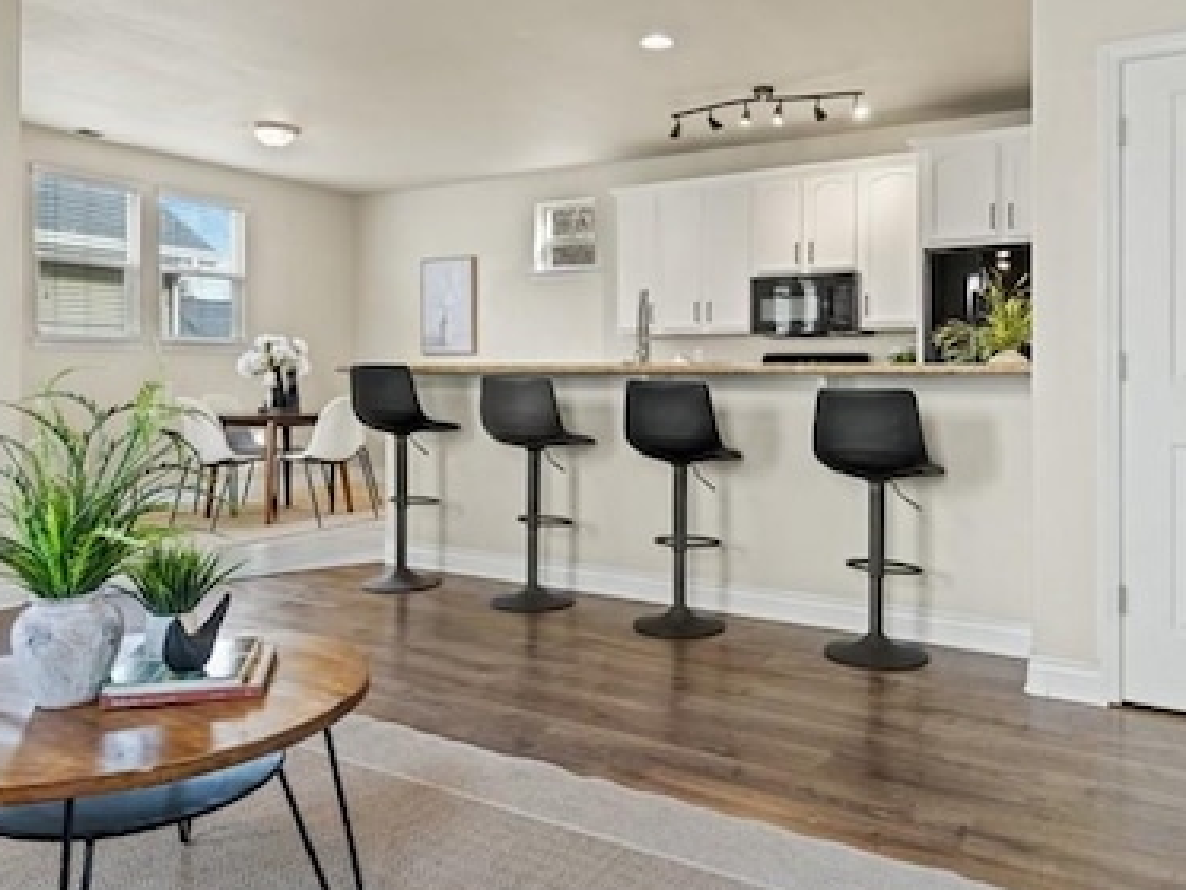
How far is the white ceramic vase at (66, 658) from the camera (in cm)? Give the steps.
Edges: (66, 598), (66, 709)
Actual span ≈ 19.6 cm
Apparent span = 709 − 598 = 111 px
Focal length ≈ 940 px
Depth = focal length × actual span / apparent span = 940 × 19.6 / 111 = 166.0 cm
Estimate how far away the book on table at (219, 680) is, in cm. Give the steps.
Edges: (102, 688), (271, 673)
Actual span ≈ 31.3 cm
Apparent span = √((271 − 102)² + (688 − 673)²) = 170 px
Depth = focal length × actual span / apparent span = 940 × 31.3 / 170 = 173.1 cm
